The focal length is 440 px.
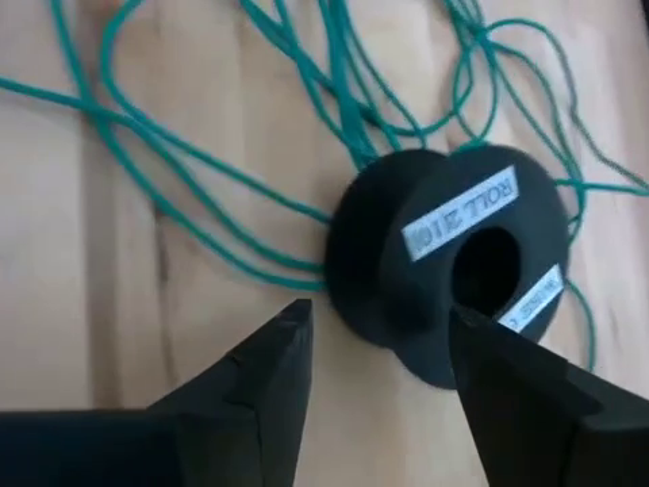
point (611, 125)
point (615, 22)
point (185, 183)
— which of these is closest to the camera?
point (185, 183)

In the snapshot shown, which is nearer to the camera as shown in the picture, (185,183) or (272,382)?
(272,382)

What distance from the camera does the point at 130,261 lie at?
0.114 m

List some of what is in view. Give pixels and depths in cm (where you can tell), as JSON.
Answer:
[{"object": "tabletop", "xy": [30, 257], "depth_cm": 10.4}, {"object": "black spool", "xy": [450, 264]}, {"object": "teal-green cord", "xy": [191, 152]}]

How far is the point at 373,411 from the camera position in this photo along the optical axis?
140mm

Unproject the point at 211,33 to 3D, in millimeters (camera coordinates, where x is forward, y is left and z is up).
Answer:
(137, 35, 65)

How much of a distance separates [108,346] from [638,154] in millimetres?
308

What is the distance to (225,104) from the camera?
134mm

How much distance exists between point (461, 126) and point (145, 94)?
12.6 cm

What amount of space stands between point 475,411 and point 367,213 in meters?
0.055

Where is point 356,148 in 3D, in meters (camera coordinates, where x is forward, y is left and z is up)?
(0.156, -0.011, 0.034)

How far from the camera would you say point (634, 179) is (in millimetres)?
258

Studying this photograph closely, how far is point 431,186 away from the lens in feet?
0.349

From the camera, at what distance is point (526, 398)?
0.223 feet

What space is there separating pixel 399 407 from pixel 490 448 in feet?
0.221

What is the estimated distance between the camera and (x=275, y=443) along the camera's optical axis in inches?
2.72

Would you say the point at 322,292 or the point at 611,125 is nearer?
the point at 322,292

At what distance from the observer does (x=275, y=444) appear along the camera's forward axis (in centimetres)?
6.9
